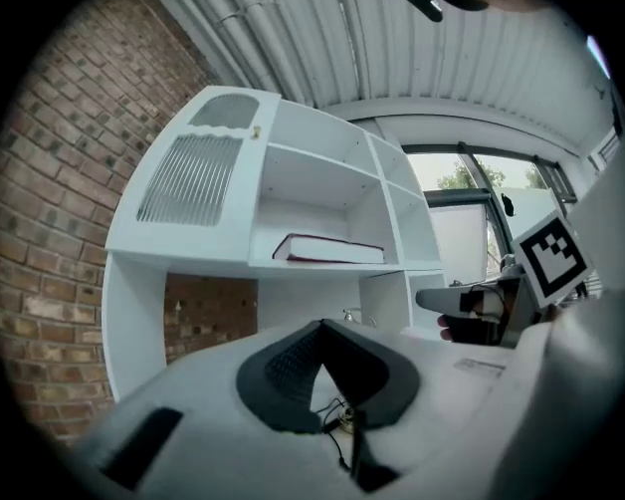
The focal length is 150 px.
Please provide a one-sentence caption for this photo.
A wrist or hand-held gripper camera views a white cabinet with open shelves and a book, set beside a brick wall.
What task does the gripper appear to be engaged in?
Possibly placing or retrieving a book on a shelf
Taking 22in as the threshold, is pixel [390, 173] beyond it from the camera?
yes
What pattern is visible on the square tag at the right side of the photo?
Black and white blocks, like a fiducial marker
